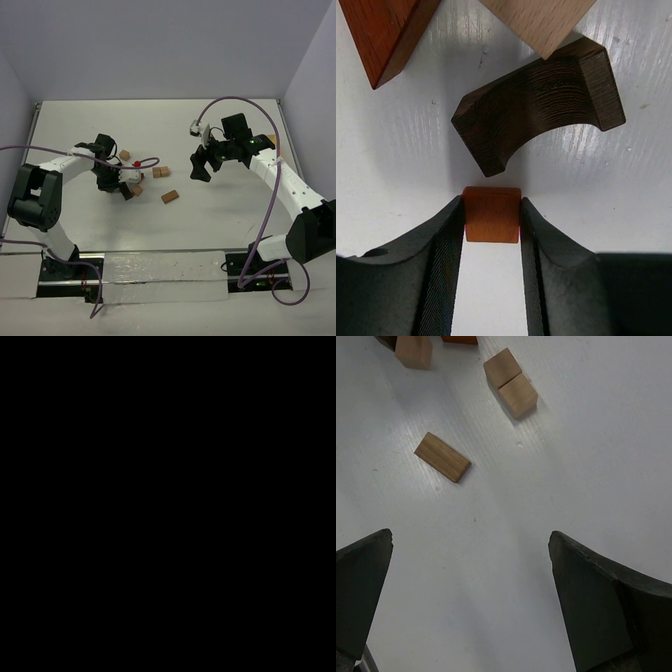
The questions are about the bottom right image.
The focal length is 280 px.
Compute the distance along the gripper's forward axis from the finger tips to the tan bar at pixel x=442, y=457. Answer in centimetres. 15 cm.
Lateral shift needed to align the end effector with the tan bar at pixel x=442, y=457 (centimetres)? Left 4 cm.
